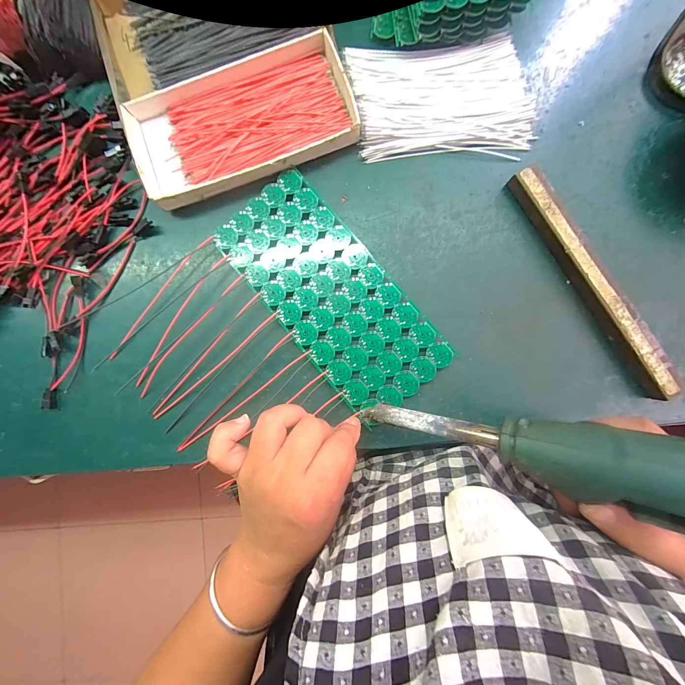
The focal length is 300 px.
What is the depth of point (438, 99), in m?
0.26
